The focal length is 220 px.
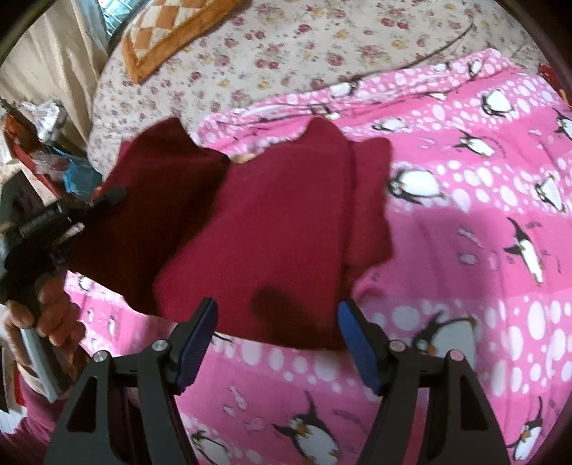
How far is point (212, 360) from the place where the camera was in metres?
0.174

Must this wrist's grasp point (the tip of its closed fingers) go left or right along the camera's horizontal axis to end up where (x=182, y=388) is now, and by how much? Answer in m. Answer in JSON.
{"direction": "left", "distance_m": 0.034}

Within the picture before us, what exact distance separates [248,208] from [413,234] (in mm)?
140

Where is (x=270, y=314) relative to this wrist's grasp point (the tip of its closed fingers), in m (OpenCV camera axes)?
(-0.005, 0.011, 0.015)

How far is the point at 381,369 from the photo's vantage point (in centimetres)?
6.2

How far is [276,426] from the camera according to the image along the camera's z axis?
0.400 feet

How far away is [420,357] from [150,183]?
0.248 meters

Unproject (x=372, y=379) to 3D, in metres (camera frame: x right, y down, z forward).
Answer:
(0.035, 0.049, 0.063)

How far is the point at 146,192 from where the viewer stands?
0.188m

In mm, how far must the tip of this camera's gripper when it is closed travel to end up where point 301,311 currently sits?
18

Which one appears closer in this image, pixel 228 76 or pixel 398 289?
pixel 398 289

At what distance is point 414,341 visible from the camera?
4.24 inches

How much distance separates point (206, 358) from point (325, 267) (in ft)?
0.457

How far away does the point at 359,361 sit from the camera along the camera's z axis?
0.253 ft

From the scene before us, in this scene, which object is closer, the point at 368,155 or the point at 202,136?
the point at 368,155

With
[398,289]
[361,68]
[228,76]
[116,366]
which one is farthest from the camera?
[228,76]

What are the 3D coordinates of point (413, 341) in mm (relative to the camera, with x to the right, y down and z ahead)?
(86, 60, 108)

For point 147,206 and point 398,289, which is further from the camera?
point 147,206

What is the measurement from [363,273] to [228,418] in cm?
16.3

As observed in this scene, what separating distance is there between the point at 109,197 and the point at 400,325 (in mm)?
262

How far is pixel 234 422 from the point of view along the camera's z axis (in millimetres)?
136

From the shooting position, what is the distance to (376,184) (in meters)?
0.161

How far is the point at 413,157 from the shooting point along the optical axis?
0.183 metres

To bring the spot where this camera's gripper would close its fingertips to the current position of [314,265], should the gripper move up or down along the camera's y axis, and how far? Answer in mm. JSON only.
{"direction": "up", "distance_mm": 23}

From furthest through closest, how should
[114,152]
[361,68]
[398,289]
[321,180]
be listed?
[114,152] > [361,68] > [321,180] > [398,289]

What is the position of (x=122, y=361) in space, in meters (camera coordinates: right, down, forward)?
(-0.061, 0.046, 0.062)

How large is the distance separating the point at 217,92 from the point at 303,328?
1.553 ft
